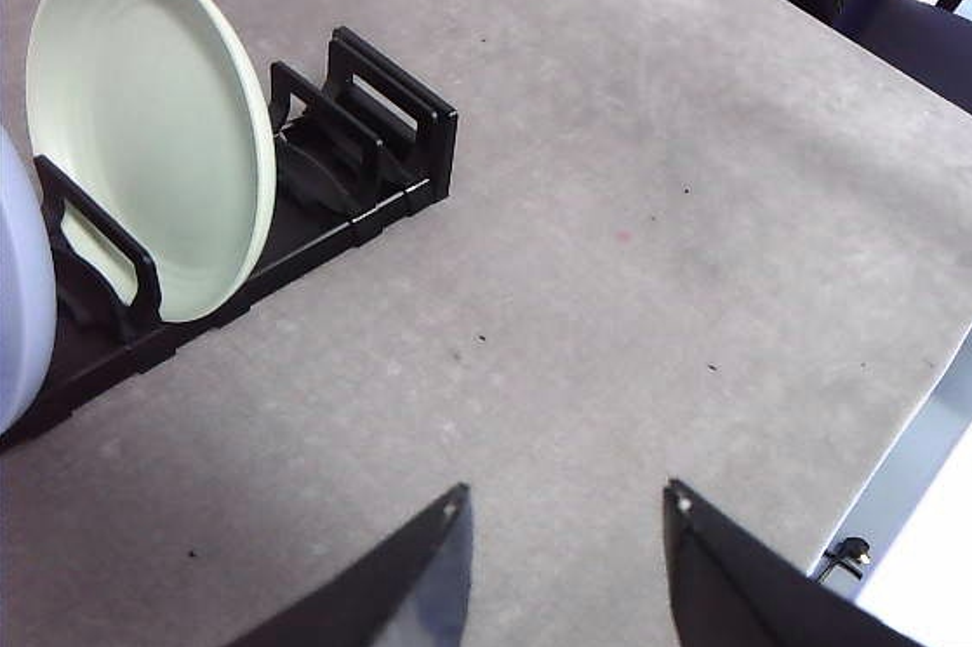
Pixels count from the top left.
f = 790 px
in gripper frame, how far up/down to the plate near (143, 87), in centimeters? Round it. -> The gripper should go 5 cm up.
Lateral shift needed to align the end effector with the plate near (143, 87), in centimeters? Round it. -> Roughly 24 cm left for the plate near (143, 87).
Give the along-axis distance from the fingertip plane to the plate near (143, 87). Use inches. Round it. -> Something like 14 in.
